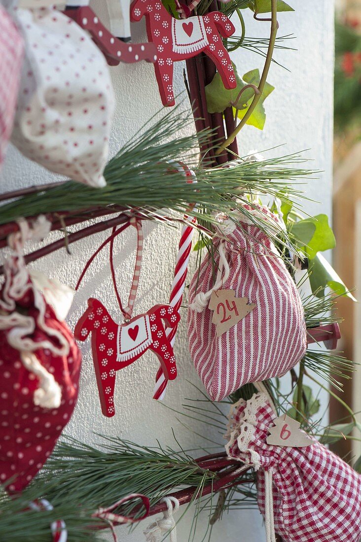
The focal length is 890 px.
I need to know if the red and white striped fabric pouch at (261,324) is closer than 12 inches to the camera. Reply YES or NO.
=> NO.
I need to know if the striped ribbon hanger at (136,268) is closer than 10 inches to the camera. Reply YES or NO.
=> NO.
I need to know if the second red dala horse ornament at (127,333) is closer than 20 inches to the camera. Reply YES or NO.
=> NO.
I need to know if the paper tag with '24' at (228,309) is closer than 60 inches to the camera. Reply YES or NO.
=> YES.
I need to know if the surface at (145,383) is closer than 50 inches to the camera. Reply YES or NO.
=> YES.
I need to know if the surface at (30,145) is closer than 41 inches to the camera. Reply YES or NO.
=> YES.
